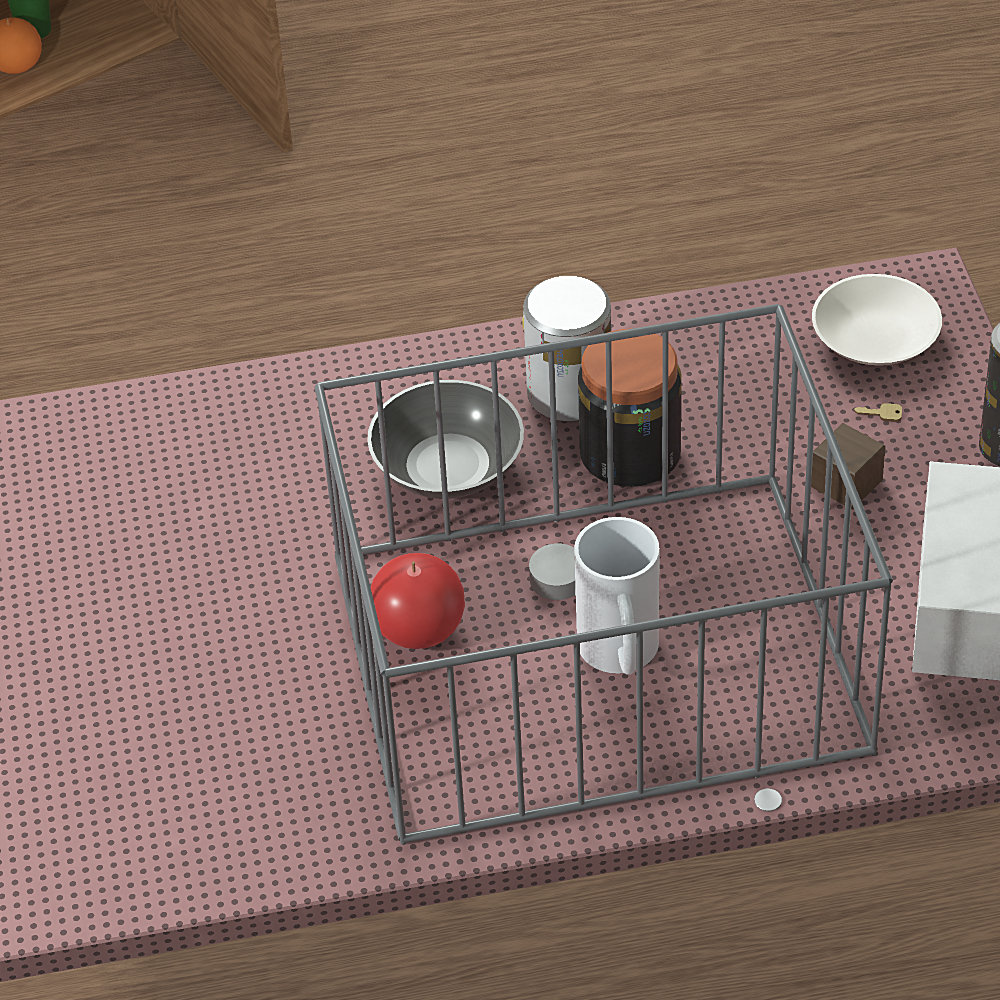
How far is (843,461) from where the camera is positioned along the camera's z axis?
220.2 centimetres

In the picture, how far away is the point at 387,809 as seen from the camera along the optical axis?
88.60 inches

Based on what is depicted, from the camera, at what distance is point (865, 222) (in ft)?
12.411

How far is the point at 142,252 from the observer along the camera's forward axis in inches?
149.48

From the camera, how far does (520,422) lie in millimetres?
2475

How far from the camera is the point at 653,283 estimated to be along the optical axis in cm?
371.9

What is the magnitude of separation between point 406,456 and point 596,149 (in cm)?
148.1

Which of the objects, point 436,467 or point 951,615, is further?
point 436,467

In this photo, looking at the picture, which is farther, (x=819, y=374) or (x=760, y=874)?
(x=760, y=874)

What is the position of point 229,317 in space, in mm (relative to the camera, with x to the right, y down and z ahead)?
(-343, -231, 3706)

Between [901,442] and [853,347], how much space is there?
0.388ft

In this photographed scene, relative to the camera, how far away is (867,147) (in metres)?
3.884

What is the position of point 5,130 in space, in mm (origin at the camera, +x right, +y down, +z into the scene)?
(-672, -502, 3977)

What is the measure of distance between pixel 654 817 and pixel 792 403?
35.2cm

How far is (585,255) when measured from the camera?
12.336 feet

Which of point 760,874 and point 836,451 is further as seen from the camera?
point 760,874

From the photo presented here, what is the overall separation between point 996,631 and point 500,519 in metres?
0.426
